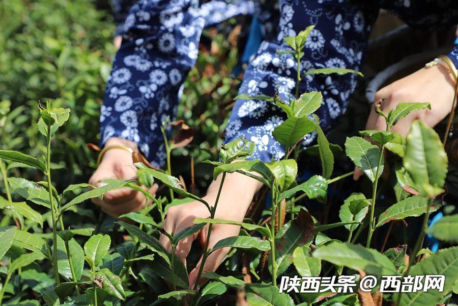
Query: What would a ruler say the tea leaf near (355, 257) is, lengthwise? [inches] A rough figure will do.
Result: 3
Query: Report the depth value at the tea leaf near (355, 257). [inches] A rough figure will do.
Result: 28
